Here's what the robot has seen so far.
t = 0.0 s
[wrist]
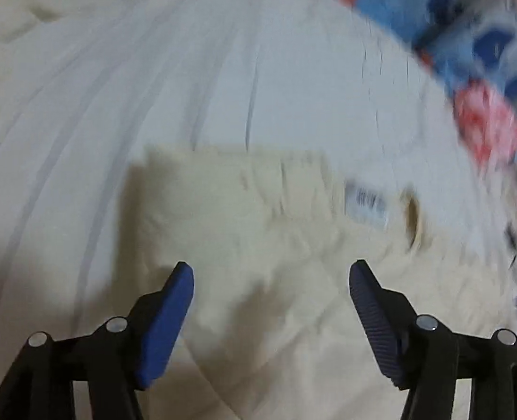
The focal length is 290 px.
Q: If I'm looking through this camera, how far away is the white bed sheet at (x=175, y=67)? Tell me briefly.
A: Close to 11.3 inches.
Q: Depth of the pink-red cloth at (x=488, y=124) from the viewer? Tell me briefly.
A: Around 24.9 inches.
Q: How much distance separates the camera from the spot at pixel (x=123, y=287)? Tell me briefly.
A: I'd estimate 6.4 inches.
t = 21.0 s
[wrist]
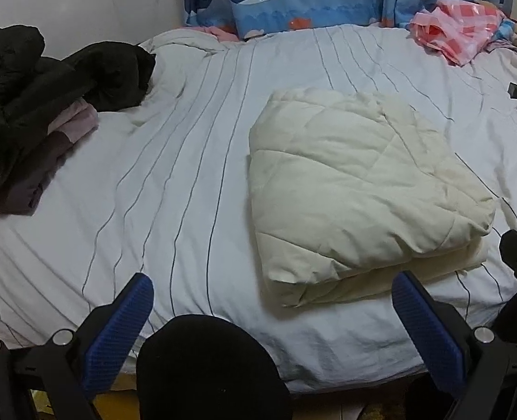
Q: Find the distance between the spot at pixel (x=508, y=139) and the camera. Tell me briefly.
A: Roughly 15.6 inches.
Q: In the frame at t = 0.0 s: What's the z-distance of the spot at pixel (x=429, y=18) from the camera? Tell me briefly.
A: It's roughly 28.6 inches from the lens.
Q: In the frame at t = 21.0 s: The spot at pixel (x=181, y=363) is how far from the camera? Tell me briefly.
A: Close to 9.0 inches.
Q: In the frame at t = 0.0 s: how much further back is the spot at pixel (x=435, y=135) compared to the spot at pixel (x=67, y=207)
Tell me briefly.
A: Close to 14.5 inches.
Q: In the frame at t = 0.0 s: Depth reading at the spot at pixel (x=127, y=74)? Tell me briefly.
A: It's roughly 9.8 inches from the lens.
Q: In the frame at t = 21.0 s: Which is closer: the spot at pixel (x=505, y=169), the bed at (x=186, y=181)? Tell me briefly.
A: Should be the spot at pixel (x=505, y=169).
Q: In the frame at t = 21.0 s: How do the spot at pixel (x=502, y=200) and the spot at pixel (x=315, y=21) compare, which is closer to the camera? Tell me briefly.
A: The spot at pixel (x=502, y=200), it seems.
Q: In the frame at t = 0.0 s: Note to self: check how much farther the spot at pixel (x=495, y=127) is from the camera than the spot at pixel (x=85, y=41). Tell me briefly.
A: Depth difference is 15.4 inches.
